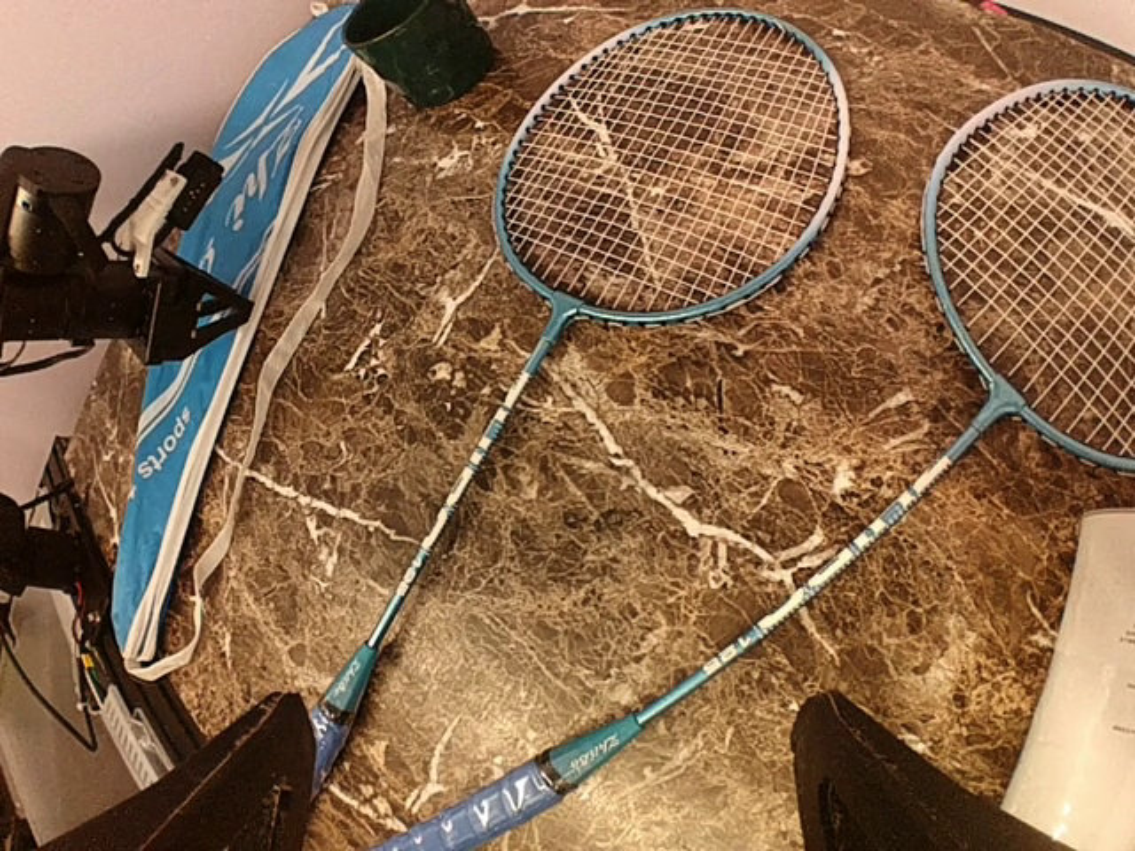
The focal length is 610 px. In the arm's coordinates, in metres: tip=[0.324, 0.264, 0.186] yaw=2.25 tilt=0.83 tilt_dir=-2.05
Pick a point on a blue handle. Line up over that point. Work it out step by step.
Blue handle: pixel (506, 805)
Spot straight below the gripper: (711, 654)
Gap right in the picture ≈ -0.092 m
Gap up in the picture ≈ -0.073 m
Picture right, in the arm's axes = (cos(yaw), sin(yaw)) = (cos(2.25), sin(2.25)) = (-0.628, 0.778)
Picture up, in the arm's axes = (-sin(yaw), cos(yaw)) = (-0.778, -0.628)
Move = gap right · picture right + gap up · picture up = -0.092 · (-0.628, 0.778) + (-0.073) · (-0.778, -0.628) = (0.115, -0.026) m
New position = tip + move = (0.324, 0.264) + (0.115, -0.026) = (0.439, 0.238) m
Distance to move = √(0.115² + (-0.026)²) = 0.118 m
Already lined up (within 0.02 m)? 0.118 ≥ 0.02, so no
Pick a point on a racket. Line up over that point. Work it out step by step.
Racket: pixel (1031, 194)
Spot straight below the gripper: (711, 654)
Gap right in the picture ≈ 0.191 m
Gap up in the picture ≈ 0.199 m
Picture right, in the arm's axes = (cos(yaw), sin(yaw)) = (cos(2.25), sin(2.25)) = (-0.628, 0.778)
Picture up, in the arm's axes = (-sin(yaw), cos(yaw)) = (-0.778, -0.628)
Move = gap right · picture right + gap up · picture up = 0.191 · (-0.628, 0.778) + 0.199 · (-0.778, -0.628) = (-0.275, 0.024) m
New position = tip + move = (0.324, 0.264) + (-0.275, 0.024) = (0.049, 0.288) m
Distance to move = √((-0.275)² + 0.024²) = 0.276 m
Already lined up (within 0.02 m)? 0.276 ≥ 0.02, so no
